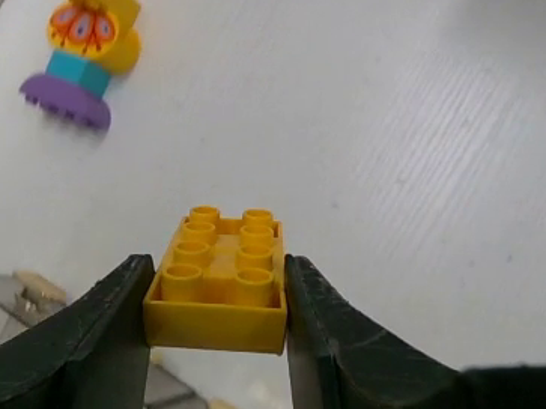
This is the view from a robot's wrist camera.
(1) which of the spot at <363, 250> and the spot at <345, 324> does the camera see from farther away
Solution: The spot at <363, 250> is the more distant one.
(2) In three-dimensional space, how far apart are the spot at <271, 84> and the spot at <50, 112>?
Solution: Estimated: 178 mm.
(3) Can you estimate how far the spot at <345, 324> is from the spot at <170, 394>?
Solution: Best guess: 272 mm.
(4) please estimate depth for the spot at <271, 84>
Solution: Somewhere near 393 mm.
